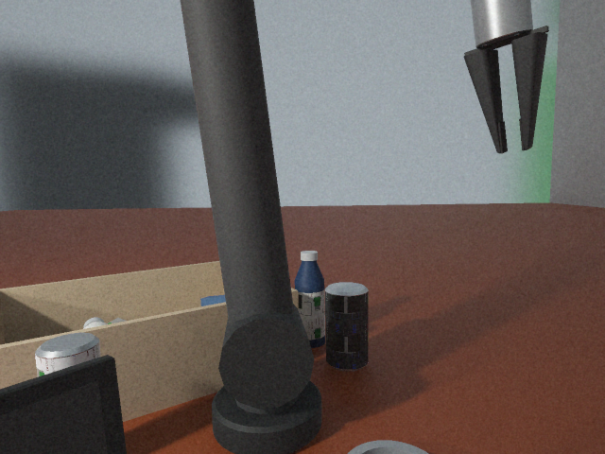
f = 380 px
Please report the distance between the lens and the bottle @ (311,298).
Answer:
64.8 cm.
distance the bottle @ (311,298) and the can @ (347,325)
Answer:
Close to 10.3 cm.
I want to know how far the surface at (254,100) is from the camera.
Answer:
Its depth is about 38.4 cm.
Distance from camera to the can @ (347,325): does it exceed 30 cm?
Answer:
yes
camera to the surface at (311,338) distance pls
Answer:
About 65.6 cm from the camera.
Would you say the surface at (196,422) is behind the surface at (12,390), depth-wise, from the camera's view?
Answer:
yes
